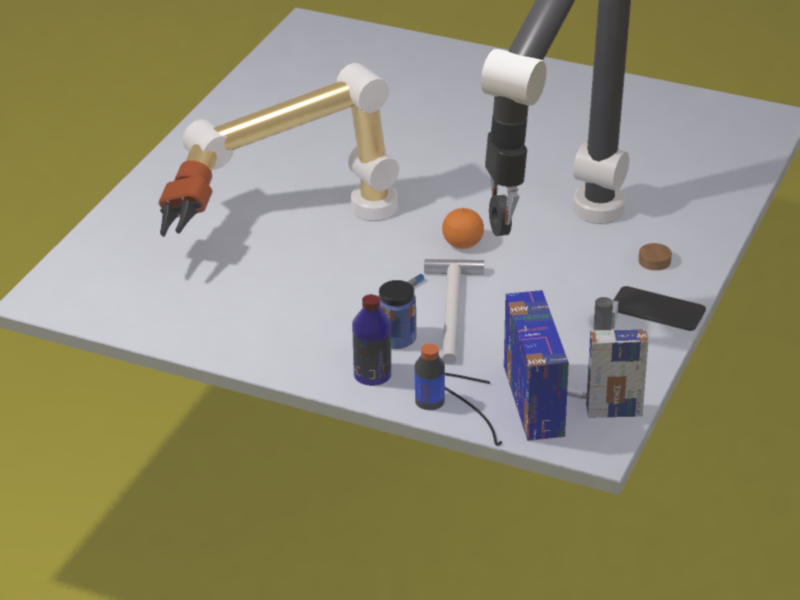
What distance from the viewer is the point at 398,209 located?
3877 millimetres

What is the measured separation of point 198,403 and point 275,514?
42.0cm

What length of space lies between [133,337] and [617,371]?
0.866 meters

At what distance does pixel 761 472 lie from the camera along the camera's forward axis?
170.17 inches

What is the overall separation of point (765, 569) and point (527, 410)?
102.8 cm

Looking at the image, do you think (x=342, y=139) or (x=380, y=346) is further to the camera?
(x=342, y=139)

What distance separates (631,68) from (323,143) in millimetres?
1891

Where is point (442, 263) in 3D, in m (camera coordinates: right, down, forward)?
(0.078, -0.067, 3.686)

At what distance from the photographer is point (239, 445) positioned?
14.478 ft

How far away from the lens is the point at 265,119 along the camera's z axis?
3.705 metres

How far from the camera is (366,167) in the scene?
12.422 feet

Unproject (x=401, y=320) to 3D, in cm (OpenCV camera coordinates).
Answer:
(0.3, 3.5, 347.6)

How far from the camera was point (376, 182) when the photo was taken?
379.5 centimetres

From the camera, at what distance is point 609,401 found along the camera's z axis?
3339 mm

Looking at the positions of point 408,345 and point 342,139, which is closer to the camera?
point 408,345

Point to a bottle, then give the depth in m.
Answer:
[429, 378], 3.340 m

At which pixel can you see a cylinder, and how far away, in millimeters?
(603, 314), 3498 millimeters

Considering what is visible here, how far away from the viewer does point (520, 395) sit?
3334 millimetres

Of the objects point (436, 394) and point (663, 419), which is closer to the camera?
point (436, 394)
